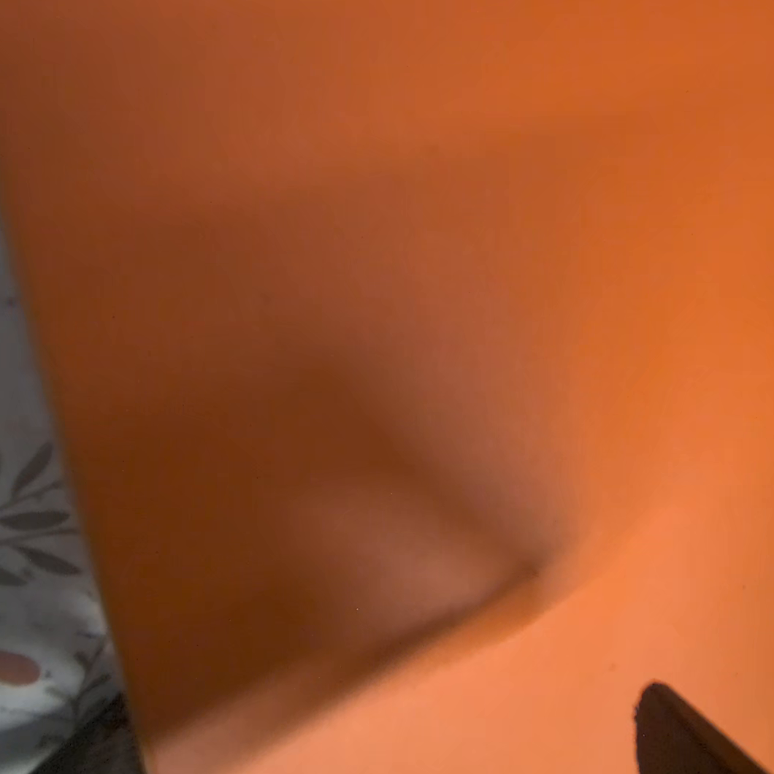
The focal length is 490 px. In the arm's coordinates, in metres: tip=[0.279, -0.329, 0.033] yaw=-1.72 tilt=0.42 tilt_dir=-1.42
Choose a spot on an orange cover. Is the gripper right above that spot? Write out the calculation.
Orange cover: pixel (506, 296)
Where the gripper would land: (378, 695)
Gap right in the picture: about 0.022 m
Gap up in the picture: about 0.072 m
Picture right, in the arm's axes = (cos(yaw), sin(yaw)) = (cos(-1.72), sin(-1.72)) = (-0.149, -0.989)
Picture up, in the arm's axes = (-sin(yaw), cos(yaw)) = (0.989, -0.149)
Move = gap right * picture right + gap up * picture up = 0.022 * (-0.149, -0.989) + 0.072 * (0.989, -0.149) = (0.068, -0.032) m
Target = tip + move = (0.279, -0.329) + (0.068, -0.032) = (0.347, -0.361) m
Distance to move = sqrt(0.068^2 + (-0.032)^2) = 0.075 m
Lined up (within 0.02 m)? 0.075 >= 0.02, so no
